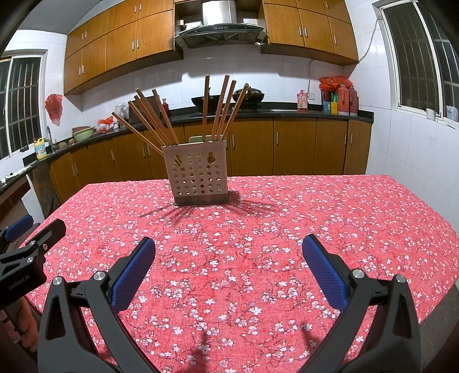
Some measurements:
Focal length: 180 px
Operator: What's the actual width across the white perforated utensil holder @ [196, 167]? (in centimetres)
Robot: around 12.9 centimetres
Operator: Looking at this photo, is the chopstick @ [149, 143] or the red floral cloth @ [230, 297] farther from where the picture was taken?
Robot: the chopstick
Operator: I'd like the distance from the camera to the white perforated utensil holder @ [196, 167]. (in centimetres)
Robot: around 36.4 centimetres
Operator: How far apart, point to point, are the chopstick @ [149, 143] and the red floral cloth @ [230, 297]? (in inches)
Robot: around 12.6 inches
